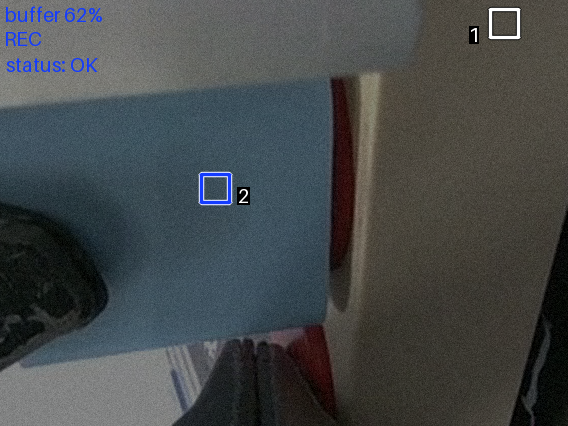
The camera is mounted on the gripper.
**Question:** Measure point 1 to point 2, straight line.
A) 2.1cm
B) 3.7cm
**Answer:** B) 3.7cm

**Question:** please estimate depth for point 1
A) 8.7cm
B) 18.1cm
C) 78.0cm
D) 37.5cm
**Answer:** A) 8.7cm

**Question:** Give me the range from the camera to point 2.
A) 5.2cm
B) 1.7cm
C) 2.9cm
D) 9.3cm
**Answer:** D) 9.3cm

